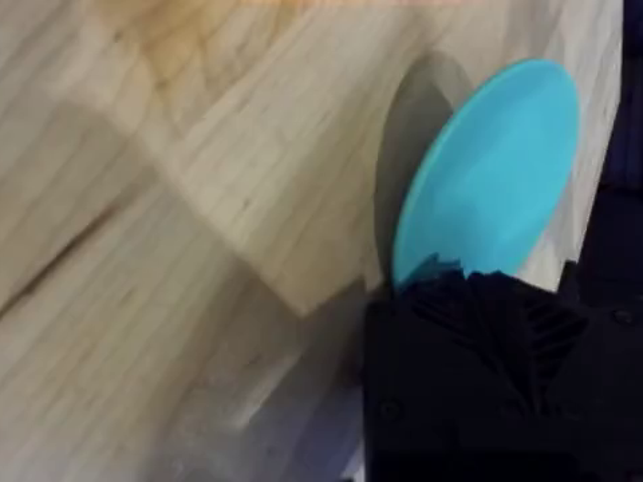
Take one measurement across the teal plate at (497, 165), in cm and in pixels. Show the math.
True size ≈ 8.2 cm
Edge pixels: (448, 265), (550, 62)
Size in the image = √((550 − 448)² + (265 − 62)²) = 227 px
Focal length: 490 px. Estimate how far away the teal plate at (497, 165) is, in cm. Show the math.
Depth = focal length × true size / size in the image = 490 × 8.2 / 227 = 17.7 cm
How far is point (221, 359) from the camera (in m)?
0.12
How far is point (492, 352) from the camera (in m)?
0.14
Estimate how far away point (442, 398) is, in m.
0.13
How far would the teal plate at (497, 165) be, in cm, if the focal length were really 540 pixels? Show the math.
Depth = focal length × true size / size in the image = 540 × 8.2 / 227 = 19.5 cm
